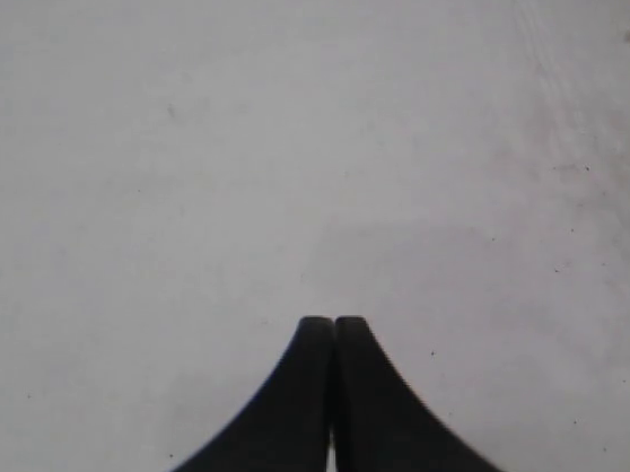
Guess how far the spot at pixel x=365, y=425 is from the lens. -> That's 7.8 centimeters.
Of the spot at pixel x=507, y=383 and the spot at pixel x=467, y=452, which lies nearer to the camera? -> Should be the spot at pixel x=467, y=452.
How far is the spot at pixel x=235, y=44 to the spot at pixel x=370, y=375? -> Around 30.8 centimeters.
How far is the spot at pixel x=43, y=177 from me, looking through this camera? -> About 29.5 centimeters from the camera.
Let me know the depth of the spot at pixel x=235, y=44. -> Looks like 35.5 centimeters.
Compared with the spot at pixel x=480, y=217, is the spot at pixel x=370, y=375 farther from the camera? Yes or no? -> no
How far is the spot at pixel x=507, y=383 from the spot at pixel x=467, y=452? -> Estimated: 14.5 centimeters.
how far is it the spot at pixel x=480, y=217 to the spot at pixel x=365, y=425 -> Roughly 19.0 centimeters in a straight line.
